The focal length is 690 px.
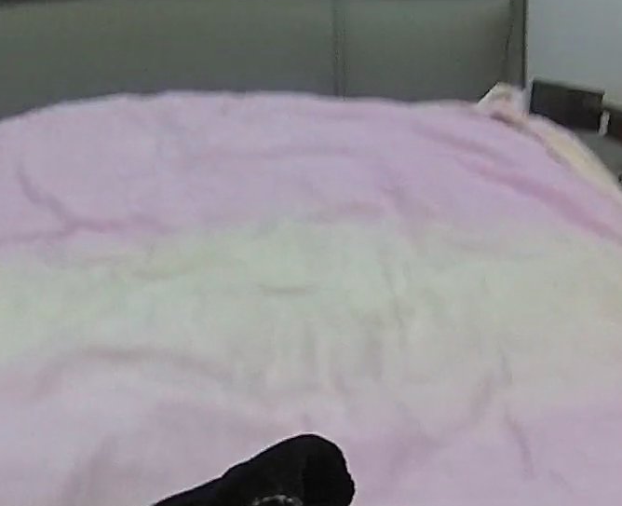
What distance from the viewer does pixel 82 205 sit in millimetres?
582

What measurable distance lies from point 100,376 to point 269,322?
10.4cm

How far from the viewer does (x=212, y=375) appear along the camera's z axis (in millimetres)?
341

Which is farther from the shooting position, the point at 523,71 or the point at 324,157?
the point at 523,71

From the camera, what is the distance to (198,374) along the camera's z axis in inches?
13.36

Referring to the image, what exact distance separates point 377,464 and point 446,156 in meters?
0.404

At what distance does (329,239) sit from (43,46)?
0.655 metres

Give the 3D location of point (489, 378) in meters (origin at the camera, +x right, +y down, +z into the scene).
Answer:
(0.099, 0.066, 0.365)

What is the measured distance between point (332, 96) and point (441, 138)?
340 millimetres

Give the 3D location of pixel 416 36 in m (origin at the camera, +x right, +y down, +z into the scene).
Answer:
(0.163, -0.334, 1.011)

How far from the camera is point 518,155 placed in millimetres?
659

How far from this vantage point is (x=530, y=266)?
18.75 inches

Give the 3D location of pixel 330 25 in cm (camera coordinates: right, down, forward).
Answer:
(3.3, -34.1, 98.9)

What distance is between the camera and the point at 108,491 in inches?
10.31

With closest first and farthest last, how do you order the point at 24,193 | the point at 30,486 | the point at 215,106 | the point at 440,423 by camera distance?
the point at 30,486 → the point at 440,423 → the point at 24,193 → the point at 215,106

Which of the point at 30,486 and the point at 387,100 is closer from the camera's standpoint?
the point at 30,486

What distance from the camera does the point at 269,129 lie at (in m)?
0.684

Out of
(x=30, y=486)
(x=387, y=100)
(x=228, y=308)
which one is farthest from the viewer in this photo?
(x=387, y=100)

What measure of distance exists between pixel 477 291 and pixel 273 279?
0.133 m

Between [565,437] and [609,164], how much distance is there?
3.221ft

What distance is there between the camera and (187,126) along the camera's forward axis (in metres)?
0.692

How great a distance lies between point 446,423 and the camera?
1.085ft
